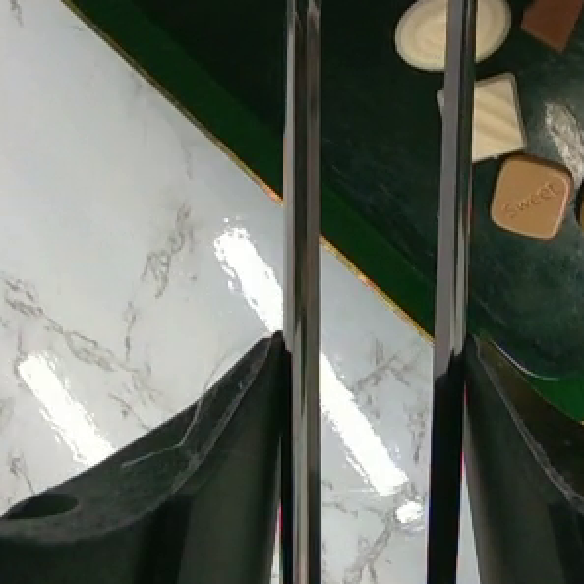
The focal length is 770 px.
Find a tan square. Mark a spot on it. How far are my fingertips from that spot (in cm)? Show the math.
Where the fingertips would meet: pixel (371, 357), depth ≈ 14.9 cm
Tan square: pixel (535, 187), depth ≈ 26.0 cm
Ahead = object depth - fingertip depth = 26.0 - 14.9 = 11.1 cm
Right of the fingertips ≈ 5.4 cm
Down from the fingertips ≈ -4.2 cm
Straight-line distance = √(ahead² + right² + down²) = √(11.1² + 5.4² + (-4.2)²) = 13.0 cm
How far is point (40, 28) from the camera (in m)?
0.28
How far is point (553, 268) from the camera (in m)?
0.28
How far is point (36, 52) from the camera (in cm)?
28.6
